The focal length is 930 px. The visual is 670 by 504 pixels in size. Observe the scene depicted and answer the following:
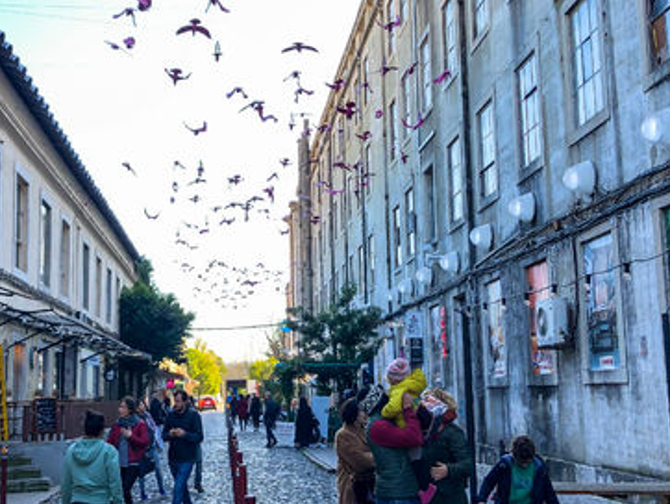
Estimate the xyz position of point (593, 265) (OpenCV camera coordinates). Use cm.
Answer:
(378, 21, 1418)

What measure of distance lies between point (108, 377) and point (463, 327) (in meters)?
19.1

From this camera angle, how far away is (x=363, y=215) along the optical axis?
35.0 meters

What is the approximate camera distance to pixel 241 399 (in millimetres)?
45331

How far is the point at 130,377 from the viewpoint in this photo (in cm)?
4345

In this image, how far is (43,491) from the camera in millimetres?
16288

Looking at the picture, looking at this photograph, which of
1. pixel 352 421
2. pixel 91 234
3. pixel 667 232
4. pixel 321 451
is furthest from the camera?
pixel 91 234

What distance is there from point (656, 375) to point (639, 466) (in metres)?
1.29

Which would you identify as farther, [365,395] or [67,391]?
[67,391]

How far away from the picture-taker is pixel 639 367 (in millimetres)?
12525

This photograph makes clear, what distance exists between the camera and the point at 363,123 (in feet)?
114

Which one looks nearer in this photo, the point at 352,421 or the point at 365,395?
the point at 352,421

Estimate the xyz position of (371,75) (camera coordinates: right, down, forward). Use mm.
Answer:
(1239, -6220, 33158)

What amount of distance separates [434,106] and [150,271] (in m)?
36.9

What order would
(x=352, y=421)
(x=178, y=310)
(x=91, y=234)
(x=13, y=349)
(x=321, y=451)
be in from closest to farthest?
(x=352, y=421)
(x=13, y=349)
(x=321, y=451)
(x=91, y=234)
(x=178, y=310)

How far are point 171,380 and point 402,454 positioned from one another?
204 ft

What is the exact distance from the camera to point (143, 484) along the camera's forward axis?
15148 millimetres

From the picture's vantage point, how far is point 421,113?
25133 millimetres

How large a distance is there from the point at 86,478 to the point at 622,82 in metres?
9.04

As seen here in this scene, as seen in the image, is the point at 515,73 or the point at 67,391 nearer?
the point at 515,73

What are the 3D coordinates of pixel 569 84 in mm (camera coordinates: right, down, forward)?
(3614, -2603, 14958)

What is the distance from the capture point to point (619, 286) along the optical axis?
1321 centimetres

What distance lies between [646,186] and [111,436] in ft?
24.7
